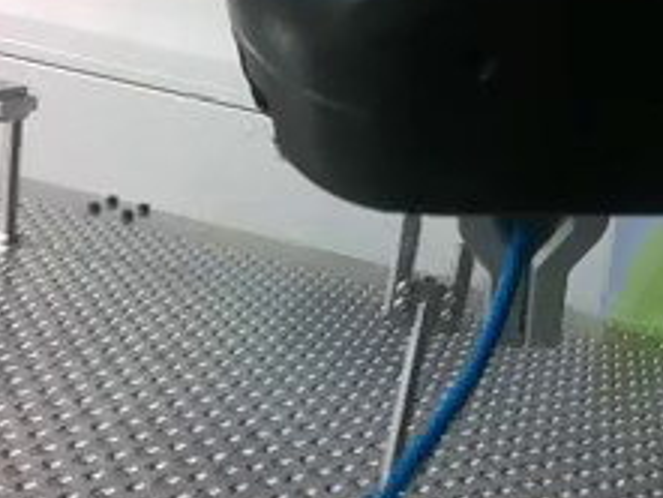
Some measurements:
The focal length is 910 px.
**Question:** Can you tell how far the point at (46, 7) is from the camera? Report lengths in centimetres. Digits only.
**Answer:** 158.6

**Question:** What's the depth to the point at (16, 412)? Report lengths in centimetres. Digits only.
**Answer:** 46.5

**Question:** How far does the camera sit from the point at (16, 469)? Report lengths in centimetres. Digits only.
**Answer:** 41.9

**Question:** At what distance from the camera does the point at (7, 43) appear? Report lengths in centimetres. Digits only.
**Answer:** 137.6

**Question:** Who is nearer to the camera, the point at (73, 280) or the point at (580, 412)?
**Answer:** point at (580, 412)

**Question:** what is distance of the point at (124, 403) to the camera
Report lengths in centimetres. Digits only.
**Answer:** 48.9

